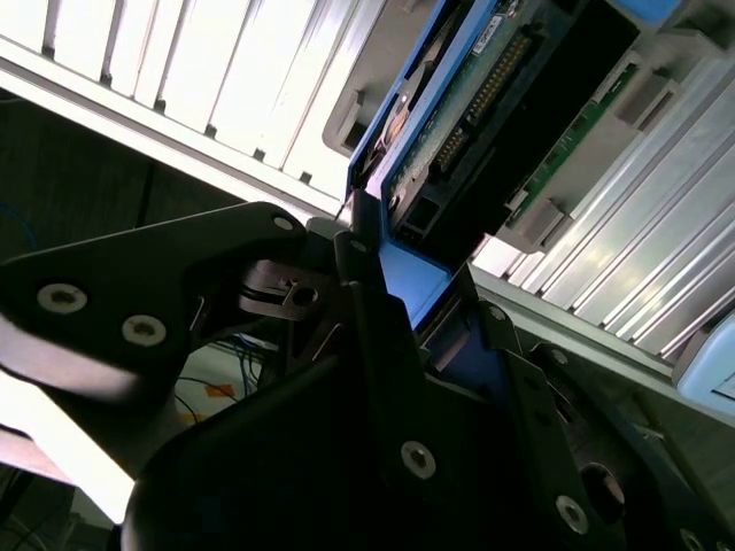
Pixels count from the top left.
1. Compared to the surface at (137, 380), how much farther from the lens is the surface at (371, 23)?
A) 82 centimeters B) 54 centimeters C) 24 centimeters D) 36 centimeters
C
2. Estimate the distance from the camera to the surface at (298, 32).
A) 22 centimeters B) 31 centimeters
B
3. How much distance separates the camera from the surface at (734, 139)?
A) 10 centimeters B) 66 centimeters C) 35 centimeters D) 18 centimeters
C
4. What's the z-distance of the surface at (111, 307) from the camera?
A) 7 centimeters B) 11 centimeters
A
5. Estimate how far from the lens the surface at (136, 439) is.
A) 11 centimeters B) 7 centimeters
B
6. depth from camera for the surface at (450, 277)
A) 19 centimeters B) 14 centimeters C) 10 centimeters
B
